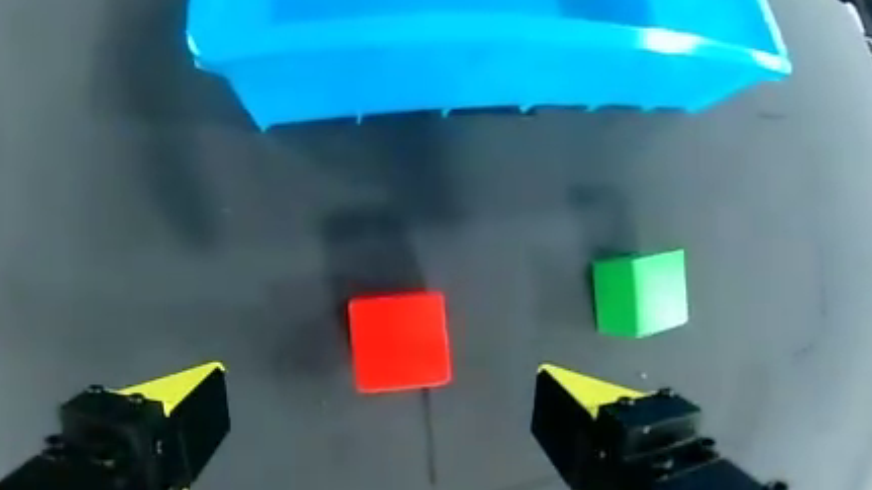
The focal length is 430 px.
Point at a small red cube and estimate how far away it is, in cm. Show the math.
Location: (397, 329)
Edge pixels: (353, 347), (446, 337)
Span in pixels = √((446 − 353)² + (347 − 337)²) = 94 px
Actual span ≈ 2.8 cm
Distance = focal length × actual span ÷ span in pixels = 430 × 2.8 ÷ 94 = 12.8 cm
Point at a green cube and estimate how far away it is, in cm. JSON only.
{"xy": [640, 292], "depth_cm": 13.2}
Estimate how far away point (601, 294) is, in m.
0.15
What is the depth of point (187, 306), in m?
0.15
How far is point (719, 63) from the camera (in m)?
0.11
